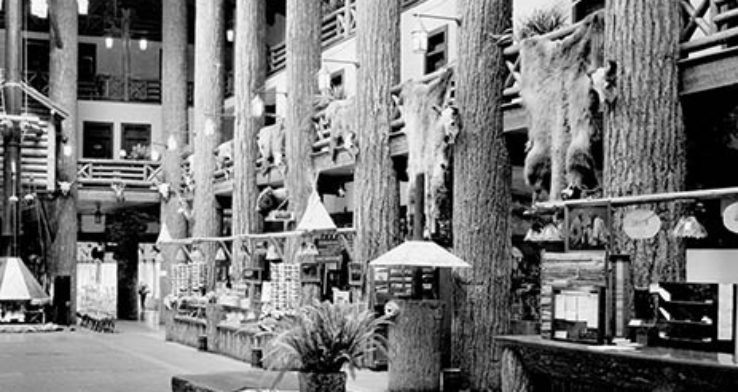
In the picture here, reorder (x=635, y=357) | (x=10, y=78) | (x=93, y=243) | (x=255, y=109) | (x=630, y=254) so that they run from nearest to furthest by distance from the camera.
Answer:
1. (x=635, y=357)
2. (x=630, y=254)
3. (x=255, y=109)
4. (x=10, y=78)
5. (x=93, y=243)

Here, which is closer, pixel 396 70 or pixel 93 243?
pixel 396 70

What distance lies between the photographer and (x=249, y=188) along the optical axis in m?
21.8

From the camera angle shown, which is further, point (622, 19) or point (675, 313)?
point (622, 19)

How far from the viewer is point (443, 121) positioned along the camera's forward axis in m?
14.3

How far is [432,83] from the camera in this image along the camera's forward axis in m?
15.2

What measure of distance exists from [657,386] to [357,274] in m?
8.22

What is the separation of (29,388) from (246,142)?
9572 mm

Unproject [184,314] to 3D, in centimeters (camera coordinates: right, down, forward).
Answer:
(-374, 240, 2150)

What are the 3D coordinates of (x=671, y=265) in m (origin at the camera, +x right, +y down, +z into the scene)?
(2.88, 0.66, 10.28)

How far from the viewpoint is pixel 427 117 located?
1512 centimetres

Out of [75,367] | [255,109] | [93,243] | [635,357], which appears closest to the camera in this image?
[635,357]

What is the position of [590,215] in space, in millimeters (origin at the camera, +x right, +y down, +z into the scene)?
(2236, 204, 10909)

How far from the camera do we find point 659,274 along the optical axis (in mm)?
10252

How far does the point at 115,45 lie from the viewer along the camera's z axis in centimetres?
3606

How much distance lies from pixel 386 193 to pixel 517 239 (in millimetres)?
2804

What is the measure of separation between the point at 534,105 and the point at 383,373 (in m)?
5.21

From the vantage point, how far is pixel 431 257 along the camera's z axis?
1282 cm

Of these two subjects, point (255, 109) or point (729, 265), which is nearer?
point (729, 265)

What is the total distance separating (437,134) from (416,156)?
2.31ft

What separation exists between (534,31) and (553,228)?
3.36 m

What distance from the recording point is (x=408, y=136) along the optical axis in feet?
51.2

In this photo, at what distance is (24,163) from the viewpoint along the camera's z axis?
27.5 m
